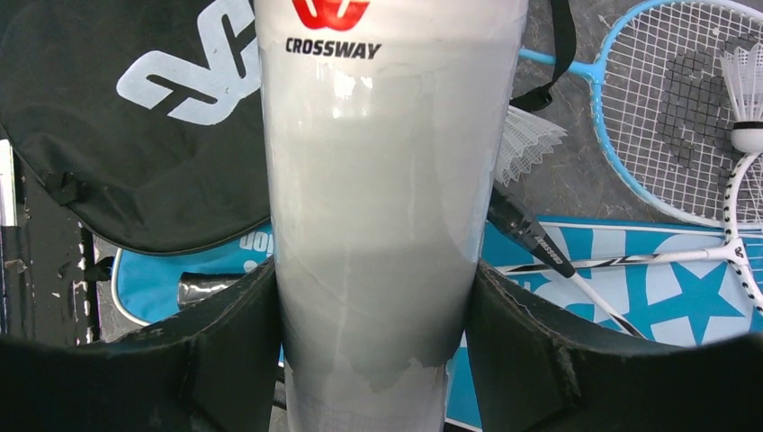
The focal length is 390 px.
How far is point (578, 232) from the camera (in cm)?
30.5
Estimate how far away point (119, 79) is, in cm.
26.5
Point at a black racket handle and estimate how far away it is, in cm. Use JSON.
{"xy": [512, 218], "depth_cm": 26.6}
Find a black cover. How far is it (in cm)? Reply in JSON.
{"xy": [163, 186], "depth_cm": 27.2}
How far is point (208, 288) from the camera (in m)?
0.27
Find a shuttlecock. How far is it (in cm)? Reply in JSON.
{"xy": [534, 134], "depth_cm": 27.2}
